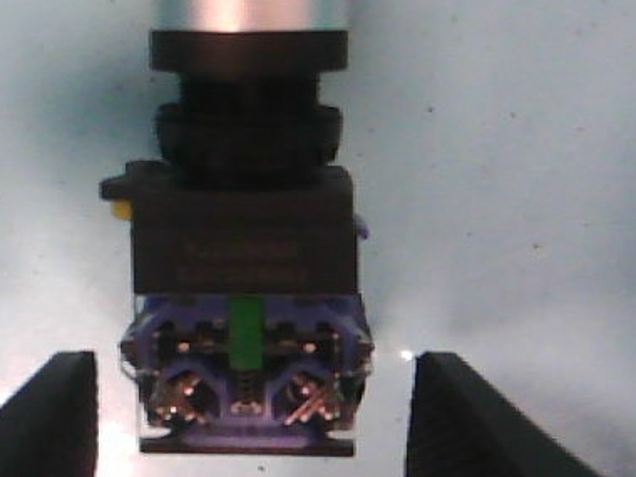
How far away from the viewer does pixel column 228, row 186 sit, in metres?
About 0.114 m.
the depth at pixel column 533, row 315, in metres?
About 0.156 m.
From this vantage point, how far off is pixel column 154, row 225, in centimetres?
About 11.2 cm.
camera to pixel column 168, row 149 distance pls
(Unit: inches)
About 4.7 in.
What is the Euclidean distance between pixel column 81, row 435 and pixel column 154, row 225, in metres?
About 0.029 m.
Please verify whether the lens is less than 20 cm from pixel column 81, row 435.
Yes.
